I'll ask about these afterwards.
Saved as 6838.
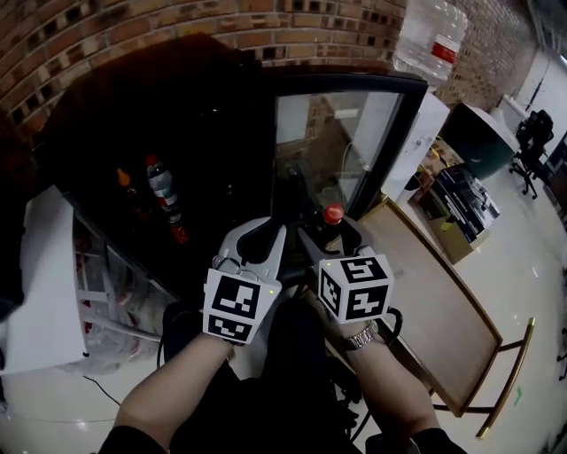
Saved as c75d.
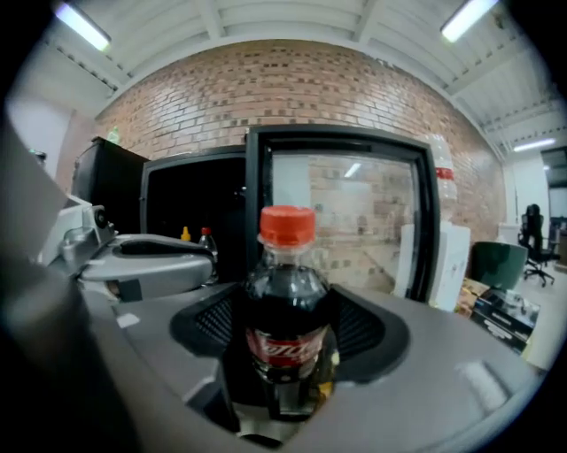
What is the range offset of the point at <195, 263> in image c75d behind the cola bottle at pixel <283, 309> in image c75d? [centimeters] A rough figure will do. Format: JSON {"value_cm": 3}
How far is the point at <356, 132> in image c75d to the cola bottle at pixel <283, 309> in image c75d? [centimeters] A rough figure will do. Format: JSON {"value_cm": 27}
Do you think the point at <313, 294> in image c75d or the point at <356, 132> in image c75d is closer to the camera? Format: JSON {"value": "point at <313, 294> in image c75d"}
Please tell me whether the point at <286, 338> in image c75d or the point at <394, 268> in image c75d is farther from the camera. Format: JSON {"value": "point at <394, 268> in image c75d"}
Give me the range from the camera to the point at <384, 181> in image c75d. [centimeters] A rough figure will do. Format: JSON {"value_cm": 22}
